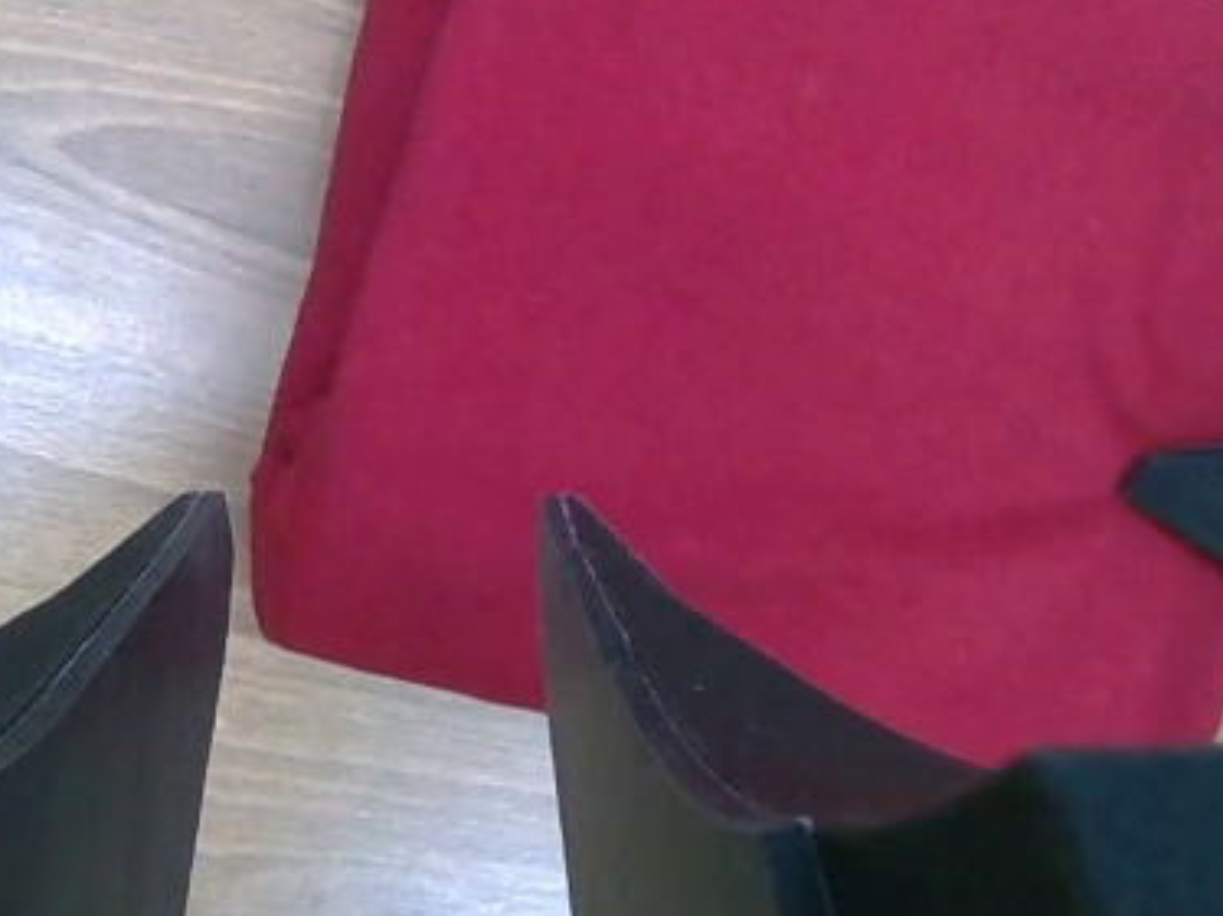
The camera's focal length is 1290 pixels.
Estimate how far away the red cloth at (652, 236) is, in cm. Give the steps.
Actual size: about 21.3 cm
Edge pixels: (343, 113), (1172, 444)
Size in pixels = sqrt((1172 - 343)^2 + (444 - 113)^2) = 893 px
Depth = focal length * actual size / size in pixels = 1290 * 21.3 / 893 = 30.8 cm
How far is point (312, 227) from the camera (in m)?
0.281
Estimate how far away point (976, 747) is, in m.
0.291
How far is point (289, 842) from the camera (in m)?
0.272
